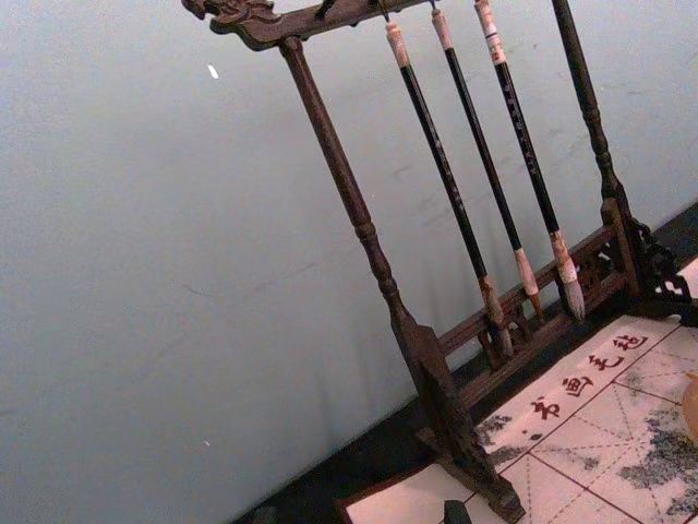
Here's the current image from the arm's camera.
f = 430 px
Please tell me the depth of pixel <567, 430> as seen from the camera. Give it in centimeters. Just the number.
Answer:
24.8
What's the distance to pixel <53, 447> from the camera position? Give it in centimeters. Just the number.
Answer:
34.1
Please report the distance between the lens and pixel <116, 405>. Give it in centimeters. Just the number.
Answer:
35.2
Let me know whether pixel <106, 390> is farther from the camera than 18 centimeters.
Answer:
Yes.
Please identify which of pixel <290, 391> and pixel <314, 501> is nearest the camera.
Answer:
pixel <314, 501>
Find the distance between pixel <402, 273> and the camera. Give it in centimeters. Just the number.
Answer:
42.8
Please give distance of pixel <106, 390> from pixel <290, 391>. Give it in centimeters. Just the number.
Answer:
15.5
